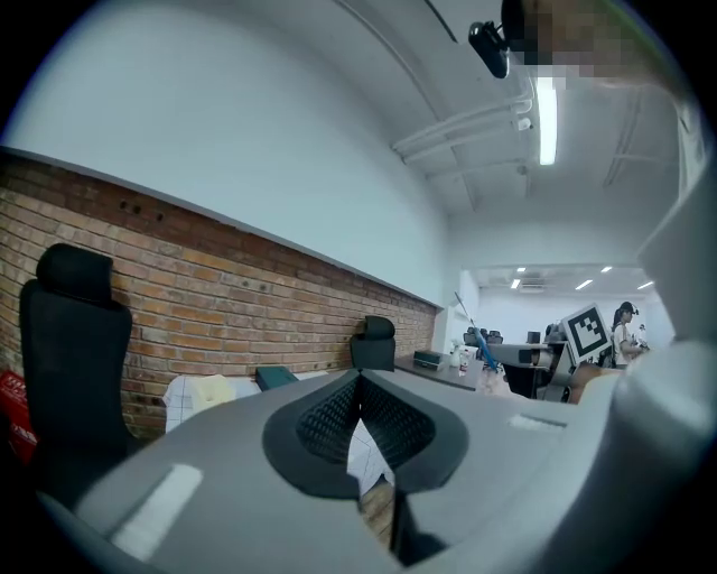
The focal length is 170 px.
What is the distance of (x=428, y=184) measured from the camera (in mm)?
2028

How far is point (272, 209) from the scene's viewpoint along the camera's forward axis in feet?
2.103

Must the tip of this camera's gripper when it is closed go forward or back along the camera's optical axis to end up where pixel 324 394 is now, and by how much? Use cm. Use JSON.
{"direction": "back", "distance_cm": 3.3}

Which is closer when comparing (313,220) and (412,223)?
(313,220)

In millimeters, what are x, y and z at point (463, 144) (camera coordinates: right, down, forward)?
(1201, -1625, 1400)

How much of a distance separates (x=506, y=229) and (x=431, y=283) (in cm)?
167.2

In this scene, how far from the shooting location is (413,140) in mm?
1253

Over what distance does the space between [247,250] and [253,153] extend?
437 millimetres

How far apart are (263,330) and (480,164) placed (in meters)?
2.784

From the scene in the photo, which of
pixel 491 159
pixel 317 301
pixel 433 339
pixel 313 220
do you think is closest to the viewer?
pixel 313 220

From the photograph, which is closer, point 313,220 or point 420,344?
point 313,220

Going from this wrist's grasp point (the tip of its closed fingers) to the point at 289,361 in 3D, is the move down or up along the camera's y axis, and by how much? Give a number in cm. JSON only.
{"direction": "down", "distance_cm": 35.4}

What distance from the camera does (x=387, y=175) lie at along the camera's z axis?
1278mm

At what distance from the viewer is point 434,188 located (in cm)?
219.3

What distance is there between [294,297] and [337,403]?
2.794 feet

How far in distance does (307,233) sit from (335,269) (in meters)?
0.346

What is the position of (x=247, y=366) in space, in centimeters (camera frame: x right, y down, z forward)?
(-52.2, 37.7, 67.3)

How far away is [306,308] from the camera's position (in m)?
0.919

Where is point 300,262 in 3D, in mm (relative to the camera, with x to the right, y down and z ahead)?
(-311, -129, 893)

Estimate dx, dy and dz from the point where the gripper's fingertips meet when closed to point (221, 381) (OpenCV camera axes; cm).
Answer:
(-44.8, 25.5, 30.5)

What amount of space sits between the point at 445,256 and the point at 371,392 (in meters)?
2.771

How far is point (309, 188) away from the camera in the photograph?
765mm

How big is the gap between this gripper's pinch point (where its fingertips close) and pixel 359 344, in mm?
1033

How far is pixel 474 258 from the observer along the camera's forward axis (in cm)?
234.3

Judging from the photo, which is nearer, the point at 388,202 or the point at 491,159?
the point at 388,202

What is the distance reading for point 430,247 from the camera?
77.38 inches

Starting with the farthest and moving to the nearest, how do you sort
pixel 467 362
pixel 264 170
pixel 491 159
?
pixel 491 159, pixel 467 362, pixel 264 170
